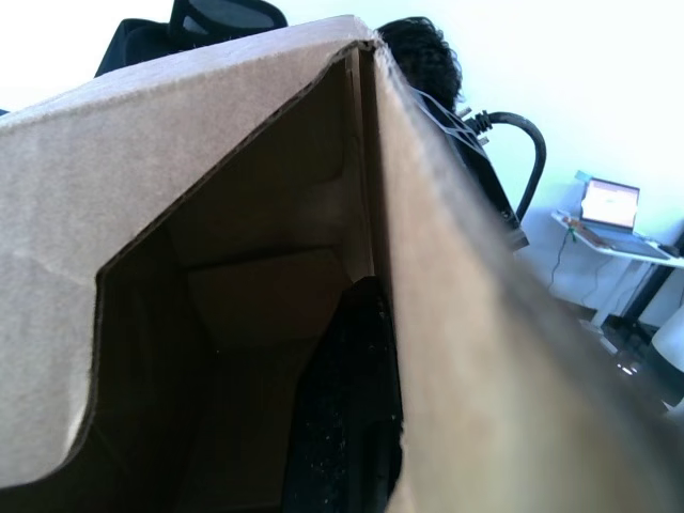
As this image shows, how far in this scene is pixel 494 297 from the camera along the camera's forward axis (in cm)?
5.4

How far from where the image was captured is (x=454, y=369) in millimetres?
68

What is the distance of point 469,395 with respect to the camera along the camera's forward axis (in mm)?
63

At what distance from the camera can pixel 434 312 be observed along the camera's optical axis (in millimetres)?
78

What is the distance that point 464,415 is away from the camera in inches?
2.56

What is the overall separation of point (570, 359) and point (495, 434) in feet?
0.052

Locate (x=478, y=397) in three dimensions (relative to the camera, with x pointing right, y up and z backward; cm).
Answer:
(2.0, -2.0, -6.0)

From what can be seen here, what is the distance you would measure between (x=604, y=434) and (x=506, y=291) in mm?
19

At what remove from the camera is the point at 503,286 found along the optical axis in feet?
0.176

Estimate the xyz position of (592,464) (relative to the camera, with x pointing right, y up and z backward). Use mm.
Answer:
(25, -21, -41)

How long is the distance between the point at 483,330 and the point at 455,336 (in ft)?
0.033

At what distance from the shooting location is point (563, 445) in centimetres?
4.4

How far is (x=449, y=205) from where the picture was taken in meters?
0.070

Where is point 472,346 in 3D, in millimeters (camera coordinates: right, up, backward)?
(19, -13, -61)

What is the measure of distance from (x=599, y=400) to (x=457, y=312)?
1.01 inches

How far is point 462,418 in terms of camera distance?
0.066 meters
